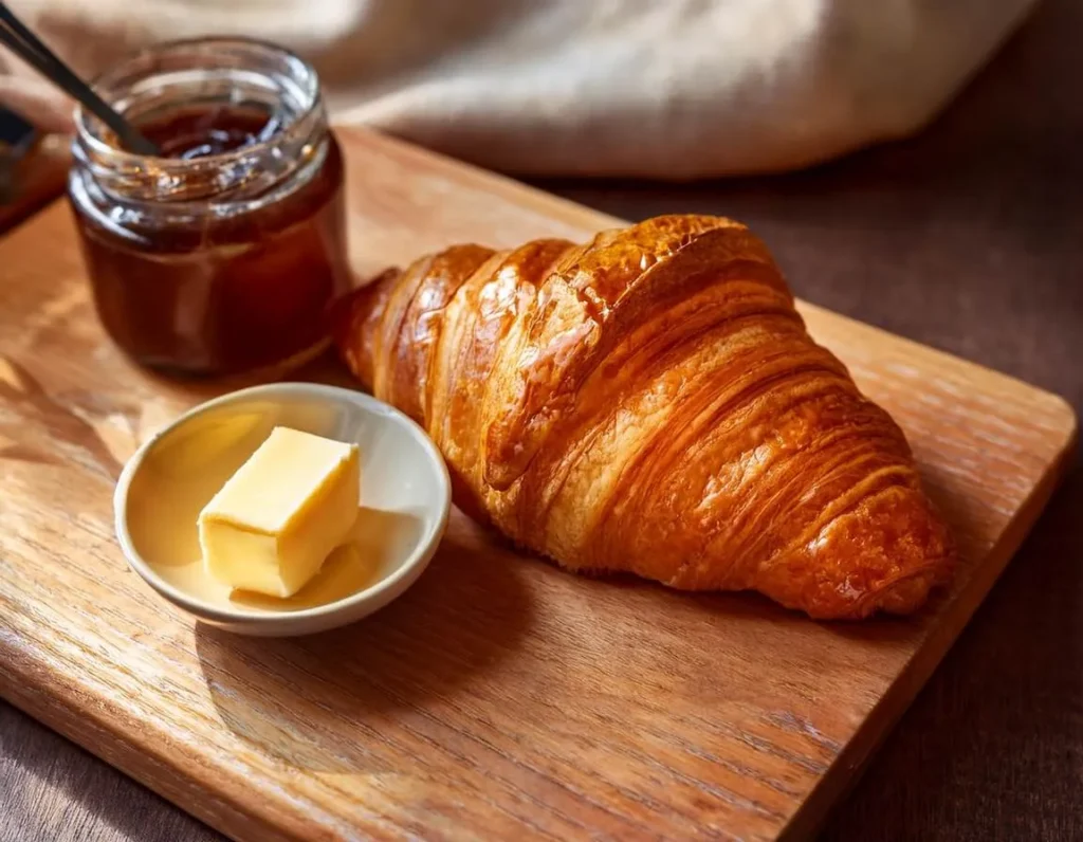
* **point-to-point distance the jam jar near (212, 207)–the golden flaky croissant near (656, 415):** 12.7 cm.
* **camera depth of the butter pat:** 40.9 cm.
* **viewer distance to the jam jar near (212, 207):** 46.8 cm.
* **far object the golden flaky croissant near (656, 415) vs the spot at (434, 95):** The spot at (434, 95).
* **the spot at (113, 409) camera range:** 49.0 cm.
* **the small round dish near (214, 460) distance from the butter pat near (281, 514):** 5.2 cm.
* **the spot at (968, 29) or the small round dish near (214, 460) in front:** The small round dish near (214, 460).
